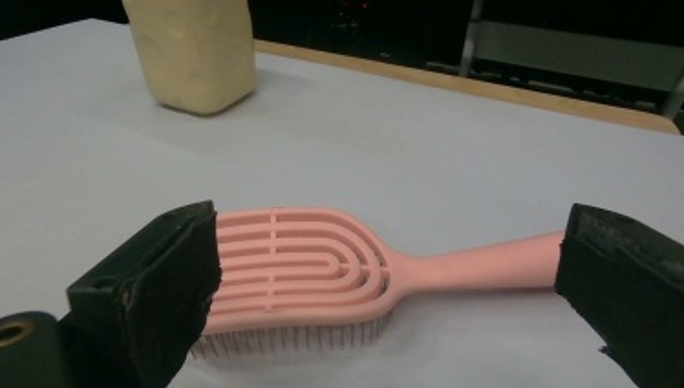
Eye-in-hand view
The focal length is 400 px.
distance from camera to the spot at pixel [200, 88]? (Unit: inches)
About 13.6 in
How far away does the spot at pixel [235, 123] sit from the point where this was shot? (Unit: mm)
About 359 mm
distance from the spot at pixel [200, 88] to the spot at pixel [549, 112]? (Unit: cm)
About 32.8 cm
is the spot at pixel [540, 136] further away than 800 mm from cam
No
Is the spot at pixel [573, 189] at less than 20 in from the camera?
Yes
